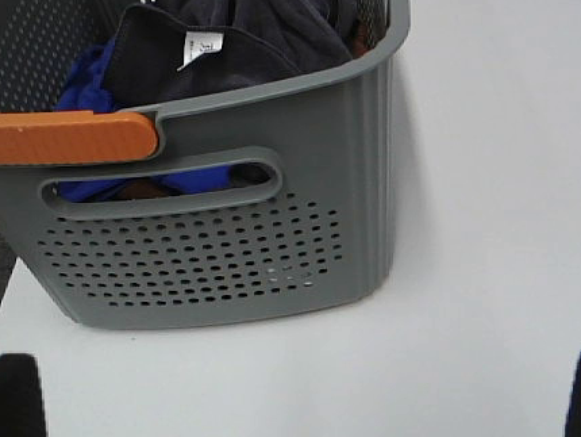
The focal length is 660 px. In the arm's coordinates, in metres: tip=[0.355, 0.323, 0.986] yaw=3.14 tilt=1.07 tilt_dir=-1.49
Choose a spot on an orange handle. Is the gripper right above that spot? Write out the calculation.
Orange handle: pixel (6, 131)
Spot straight below the gripper: below the image
Gap right in the image ≈ -0.140 m
Gap up in the image ≈ 0.165 m
Image right, in the arm's axes = (cos(yaw), sin(yaw)) = (cos(3.14), sin(3.14)) = (-1.000, 0.002)
Image up, in the arm's axes = (-sin(yaw), cos(yaw)) = (-0.002, -1.000)
Move = gap right * image right + gap up * image up = -0.140 * (-1.000, 0.002) + 0.165 * (-0.002, -1.000) = (0.140, -0.165) m
Goal = tip + move = (0.355, 0.323) + (0.140, -0.165) = (0.495, 0.158) m
Length of the move = sqrt(0.140^2 + (-0.165)^2) = 0.216 m
Lined up (within 0.02 m)? 0.216 >= 0.02, so no
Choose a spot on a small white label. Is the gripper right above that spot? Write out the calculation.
Small white label: pixel (199, 49)
Spot straight below the gripper: below the image
Gap right in the image ≈ -0.090 m
Gap up in the image ≈ 0.325 m
Image right, in the arm's axes = (cos(yaw), sin(yaw)) = (cos(3.14), sin(3.14)) = (-1.000, 0.002)
Image up, in the arm's axes = (-sin(yaw), cos(yaw)) = (-0.002, -1.000)
Move = gap right * image right + gap up * image up = -0.090 * (-1.000, 0.002) + 0.325 * (-0.002, -1.000) = (0.089, -0.325) m
Goal = tip + move = (0.355, 0.323) + (0.089, -0.325) = (0.444, -0.002) m
Length of the move = sqrt(0.089^2 + (-0.325)^2) = 0.337 m
Lined up (within 0.02 m)? 0.337 >= 0.02, so no
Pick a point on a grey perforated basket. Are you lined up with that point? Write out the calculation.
Grey perforated basket: pixel (216, 246)
Spot straight below the gripper: below the image
Gap right in the image ≈ -0.070 m
Gap up in the image ≈ 0.176 m
Image right, in the arm's axes = (cos(yaw), sin(yaw)) = (cos(3.14), sin(3.14)) = (-1.000, 0.002)
Image up, in the arm's axes = (-sin(yaw), cos(yaw)) = (-0.002, -1.000)
Move = gap right * image right + gap up * image up = -0.070 * (-1.000, 0.002) + 0.176 * (-0.002, -1.000) = (0.070, -0.176) m
Goal = tip + move = (0.355, 0.323) + (0.070, -0.176) = (0.425, 0.147) m
Length of the move = sqrt(0.070^2 + (-0.176)^2) = 0.189 m
Lined up (within 0.02 m)? 0.189 >= 0.02, so no
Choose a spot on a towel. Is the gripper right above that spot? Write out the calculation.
Towel: pixel (245, 3)
Spot straight below the gripper: below the image
Gap right in the image ≈ -0.068 m
Gap up in the image ≈ 0.410 m
Image right, in the arm's axes = (cos(yaw), sin(yaw)) = (cos(3.14), sin(3.14)) = (-1.000, 0.002)
Image up, in the arm's axes = (-sin(yaw), cos(yaw)) = (-0.002, -1.000)
Move = gap right * image right + gap up * image up = -0.068 * (-1.000, 0.002) + 0.410 * (-0.002, -1.000) = (0.067, -0.410) m
Goal = tip + move = (0.355, 0.323) + (0.067, -0.410) = (0.422, -0.087) m
Length of the move = sqrt(0.067^2 + (-0.410)^2) = 0.415 m
Lined up (within 0.02 m)? 0.415 >= 0.02, so no
